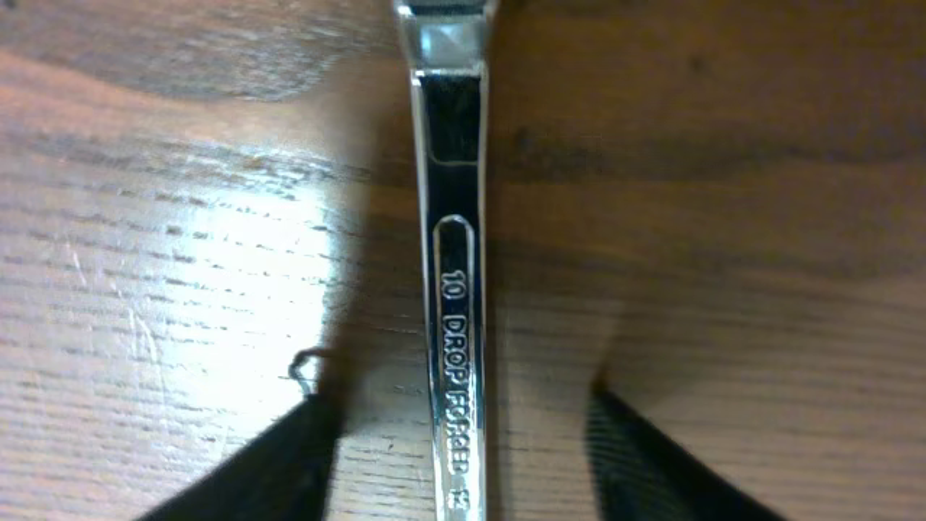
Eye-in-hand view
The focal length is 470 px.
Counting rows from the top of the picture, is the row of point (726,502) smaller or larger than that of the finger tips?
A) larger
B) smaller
A
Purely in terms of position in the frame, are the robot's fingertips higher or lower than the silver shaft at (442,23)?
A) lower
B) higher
A
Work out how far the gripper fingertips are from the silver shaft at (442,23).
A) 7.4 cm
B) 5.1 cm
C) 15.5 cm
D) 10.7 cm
A
